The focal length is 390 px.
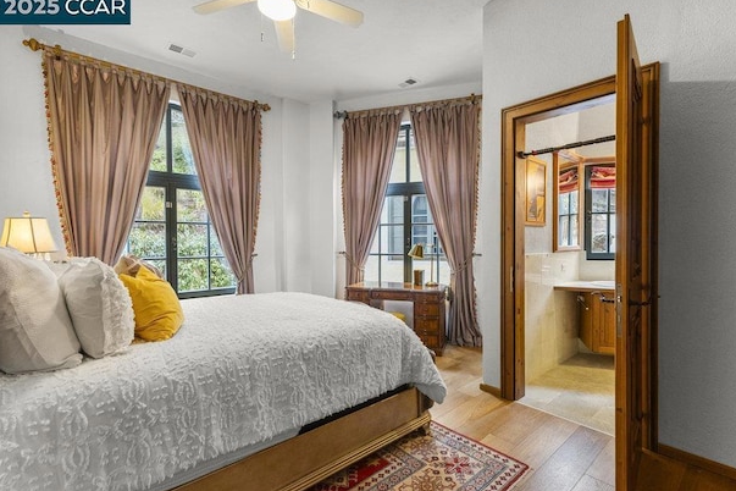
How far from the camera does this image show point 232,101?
4.37 metres

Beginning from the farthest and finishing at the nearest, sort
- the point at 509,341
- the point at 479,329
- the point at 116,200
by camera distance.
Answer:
the point at 479,329 → the point at 116,200 → the point at 509,341

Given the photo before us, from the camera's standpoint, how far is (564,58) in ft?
8.10

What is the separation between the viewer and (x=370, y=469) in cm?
202

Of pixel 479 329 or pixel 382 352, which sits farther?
pixel 479 329

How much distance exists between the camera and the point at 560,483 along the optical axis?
6.25 feet

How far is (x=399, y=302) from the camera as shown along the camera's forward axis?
4613mm

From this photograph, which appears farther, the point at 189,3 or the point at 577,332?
the point at 577,332

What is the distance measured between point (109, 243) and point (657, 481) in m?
4.26

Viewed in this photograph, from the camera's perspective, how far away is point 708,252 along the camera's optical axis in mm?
1953

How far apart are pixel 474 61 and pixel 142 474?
4106mm

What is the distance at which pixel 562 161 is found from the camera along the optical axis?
3.88m

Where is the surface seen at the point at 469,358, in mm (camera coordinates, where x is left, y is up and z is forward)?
(-1039, -1158, 3940)

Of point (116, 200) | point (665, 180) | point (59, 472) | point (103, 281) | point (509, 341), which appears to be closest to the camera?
point (59, 472)

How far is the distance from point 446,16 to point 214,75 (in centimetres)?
253

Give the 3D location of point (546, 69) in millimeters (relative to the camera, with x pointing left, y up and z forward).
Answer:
(-1191, 1178, 2578)

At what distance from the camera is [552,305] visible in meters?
3.61

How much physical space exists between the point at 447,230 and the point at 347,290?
1.34 meters

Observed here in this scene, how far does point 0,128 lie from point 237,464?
3.31m

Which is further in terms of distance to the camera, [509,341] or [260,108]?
[260,108]

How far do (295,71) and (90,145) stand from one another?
2.06 m

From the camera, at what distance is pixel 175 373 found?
1.43 metres

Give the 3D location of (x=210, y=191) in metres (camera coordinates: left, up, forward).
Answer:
(1.70, 0.59, 4.18)
